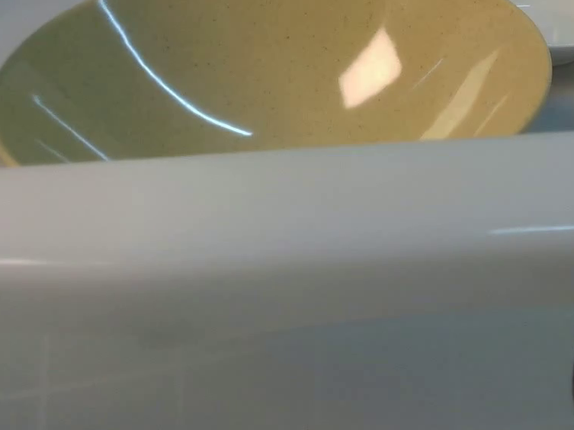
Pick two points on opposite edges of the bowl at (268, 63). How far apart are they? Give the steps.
Physical size: about 22.9 cm
Opposite edges: (0, 69), (541, 36)
Apparent size = sqrt((541 - 0)^2 + (69 - 36)^2) = 542 px
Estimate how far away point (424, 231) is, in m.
0.13
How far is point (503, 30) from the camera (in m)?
0.33
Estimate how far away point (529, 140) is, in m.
0.14
